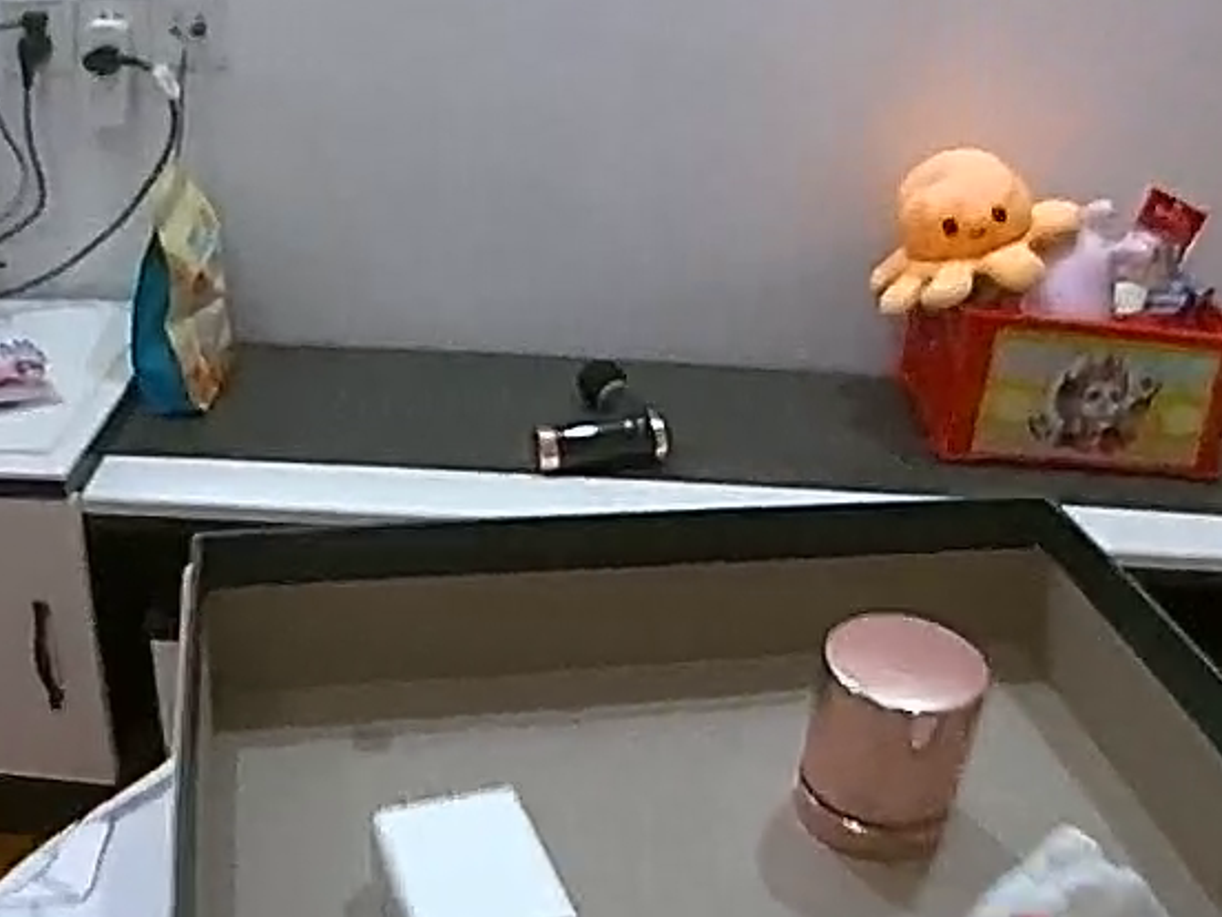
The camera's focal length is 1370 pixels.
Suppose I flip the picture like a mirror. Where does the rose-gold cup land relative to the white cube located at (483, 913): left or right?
left
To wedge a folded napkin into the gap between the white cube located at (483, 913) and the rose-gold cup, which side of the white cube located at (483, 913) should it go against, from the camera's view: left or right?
right
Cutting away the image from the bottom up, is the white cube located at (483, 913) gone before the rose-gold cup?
yes
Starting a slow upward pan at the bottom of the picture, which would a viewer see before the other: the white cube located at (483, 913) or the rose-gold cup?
the white cube
